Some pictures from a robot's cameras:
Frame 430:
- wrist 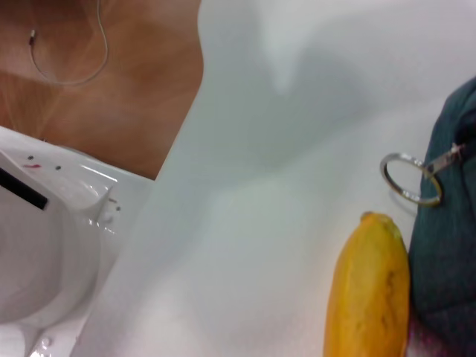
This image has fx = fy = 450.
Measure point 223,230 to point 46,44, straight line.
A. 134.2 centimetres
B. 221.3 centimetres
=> A.
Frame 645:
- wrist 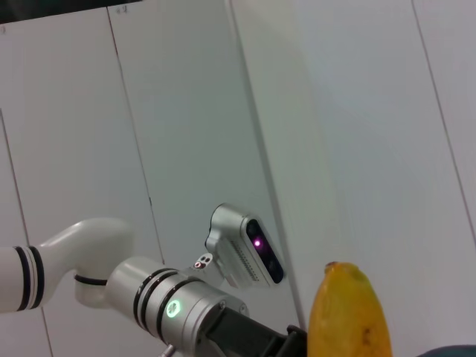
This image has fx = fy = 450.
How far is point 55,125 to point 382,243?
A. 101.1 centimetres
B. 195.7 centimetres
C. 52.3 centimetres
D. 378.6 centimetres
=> A.
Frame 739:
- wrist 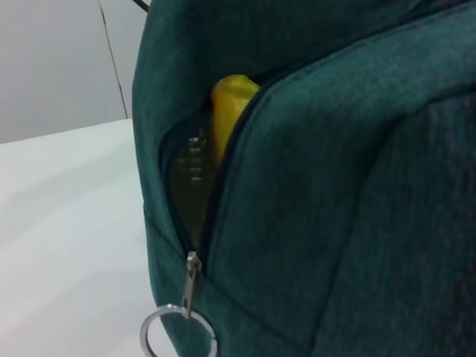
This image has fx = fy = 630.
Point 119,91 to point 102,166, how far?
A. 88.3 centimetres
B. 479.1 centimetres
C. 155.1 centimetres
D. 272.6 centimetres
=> A.
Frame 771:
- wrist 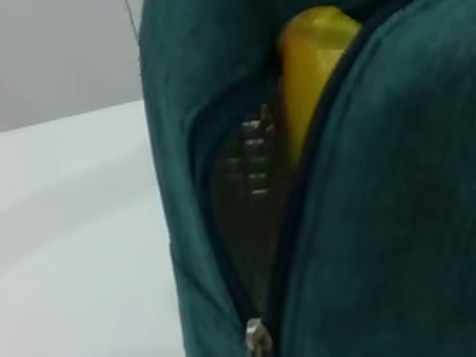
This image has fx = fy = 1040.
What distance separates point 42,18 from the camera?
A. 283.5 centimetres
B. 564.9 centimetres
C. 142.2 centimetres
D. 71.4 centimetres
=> C.
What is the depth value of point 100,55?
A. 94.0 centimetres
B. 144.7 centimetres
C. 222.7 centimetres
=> B.
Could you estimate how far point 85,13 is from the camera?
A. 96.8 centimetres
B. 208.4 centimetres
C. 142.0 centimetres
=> C.
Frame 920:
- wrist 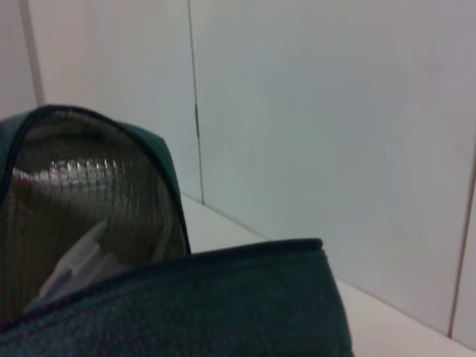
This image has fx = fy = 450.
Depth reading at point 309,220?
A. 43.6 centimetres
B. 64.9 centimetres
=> A.
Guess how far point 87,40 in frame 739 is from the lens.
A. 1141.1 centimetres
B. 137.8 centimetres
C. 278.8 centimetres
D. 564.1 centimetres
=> B.
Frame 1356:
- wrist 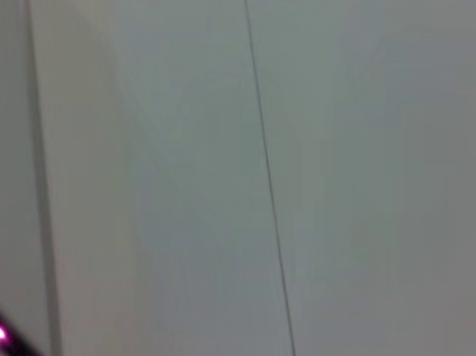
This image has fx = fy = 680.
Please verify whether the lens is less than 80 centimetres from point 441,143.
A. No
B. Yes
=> B.
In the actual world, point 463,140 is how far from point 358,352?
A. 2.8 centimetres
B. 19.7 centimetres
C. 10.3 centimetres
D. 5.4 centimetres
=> B.
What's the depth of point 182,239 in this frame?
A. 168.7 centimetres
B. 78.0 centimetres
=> B.
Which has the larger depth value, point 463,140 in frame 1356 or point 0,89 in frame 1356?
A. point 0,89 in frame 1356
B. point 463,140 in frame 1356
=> A.
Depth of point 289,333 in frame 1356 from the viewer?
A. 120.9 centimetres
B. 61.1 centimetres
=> B.
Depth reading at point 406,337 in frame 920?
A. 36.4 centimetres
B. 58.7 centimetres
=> A.
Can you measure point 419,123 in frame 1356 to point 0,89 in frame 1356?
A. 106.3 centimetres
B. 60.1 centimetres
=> A.
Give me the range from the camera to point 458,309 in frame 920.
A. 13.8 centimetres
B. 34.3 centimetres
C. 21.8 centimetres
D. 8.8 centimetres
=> B.
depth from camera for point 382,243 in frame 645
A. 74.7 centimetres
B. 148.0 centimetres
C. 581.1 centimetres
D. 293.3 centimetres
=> A.
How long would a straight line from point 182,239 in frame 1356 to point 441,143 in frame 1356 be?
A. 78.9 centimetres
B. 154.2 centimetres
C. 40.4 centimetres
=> C.
